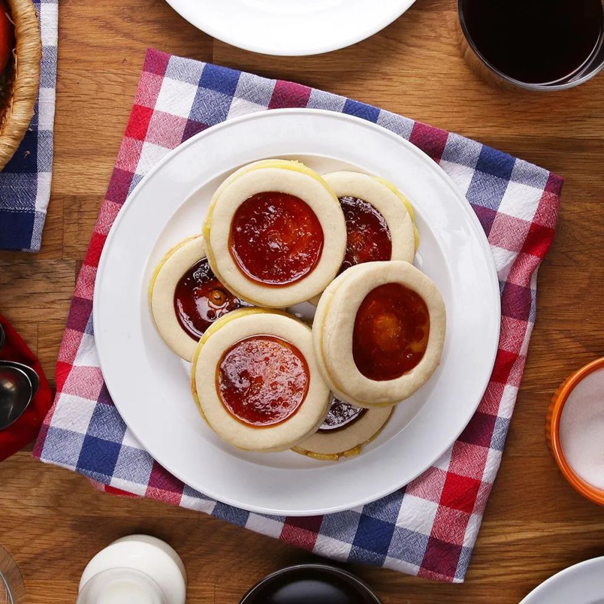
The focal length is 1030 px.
Question: distance between point column 507, row 371 and the white ceramic plate seen at column 166, row 375?
Answer: approximately 0.205 m

Question: distance between the plaid napkin seen at column 447, row 485 and the round cookie seen at column 275, row 233?
Answer: approximately 0.188 m

Question: distance between point column 510, row 480 and point column 411, row 292?
Answer: approximately 0.154 m

Question: Can you tell how far the round cookie seen at column 275, row 233 is from the camera?
Answer: approximately 0.575 m

Question: What distance is the white ceramic plate seen at column 166, row 375 from the camera at?
Answer: approximately 0.617 m

Question: Depth of the plaid napkin seen at column 447, row 485 from the viewer?
Answer: approximately 0.625 m

Question: Estimate the distance from the camera to point column 510, row 480.
Answer: approximately 0.643 m

